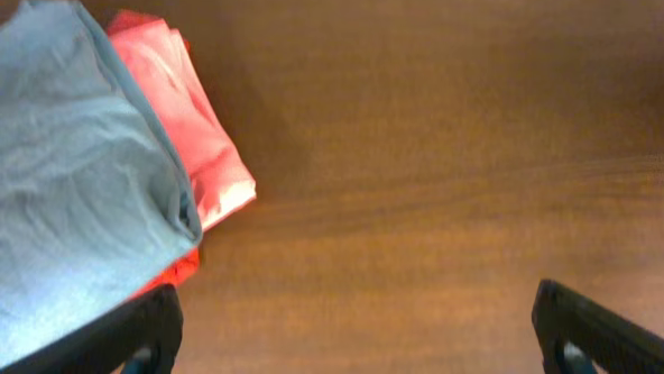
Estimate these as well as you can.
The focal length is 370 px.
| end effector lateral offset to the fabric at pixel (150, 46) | Left 17 cm |
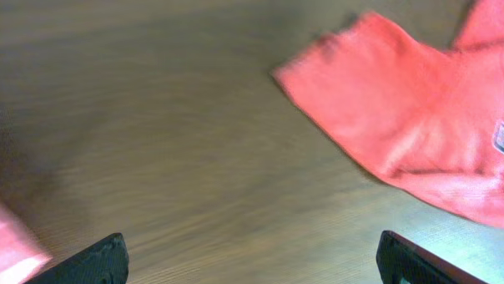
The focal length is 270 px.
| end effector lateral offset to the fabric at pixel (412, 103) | Right 20 cm |
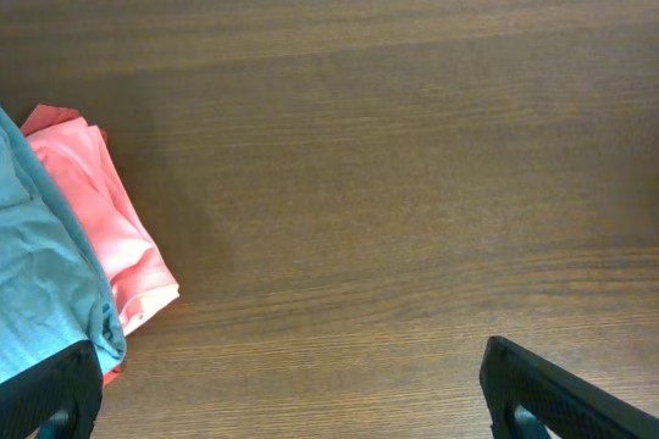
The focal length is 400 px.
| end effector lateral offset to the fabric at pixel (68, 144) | Left 18 cm |
